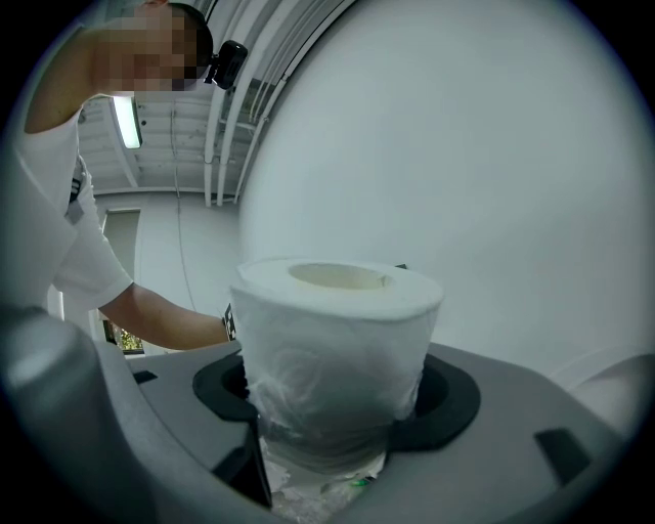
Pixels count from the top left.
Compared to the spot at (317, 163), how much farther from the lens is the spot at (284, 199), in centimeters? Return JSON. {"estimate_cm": 26.4}
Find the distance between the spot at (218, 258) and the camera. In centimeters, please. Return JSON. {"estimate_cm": 206.8}
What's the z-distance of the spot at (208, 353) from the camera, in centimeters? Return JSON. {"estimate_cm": 6.0}
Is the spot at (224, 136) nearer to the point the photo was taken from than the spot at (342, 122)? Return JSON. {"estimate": false}
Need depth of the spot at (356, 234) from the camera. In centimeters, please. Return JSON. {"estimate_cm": 42.0}
